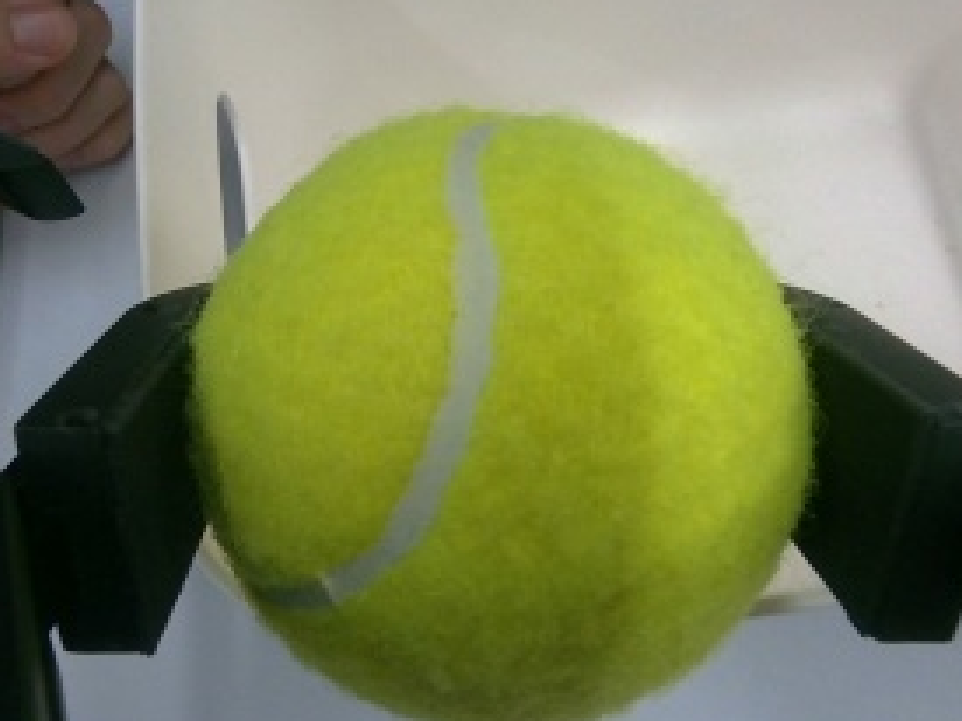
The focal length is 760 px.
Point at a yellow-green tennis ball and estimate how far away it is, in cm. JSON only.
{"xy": [501, 386], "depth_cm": 6.7}
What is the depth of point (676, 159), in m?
0.287
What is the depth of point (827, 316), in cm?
9.3
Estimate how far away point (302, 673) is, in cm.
24.2
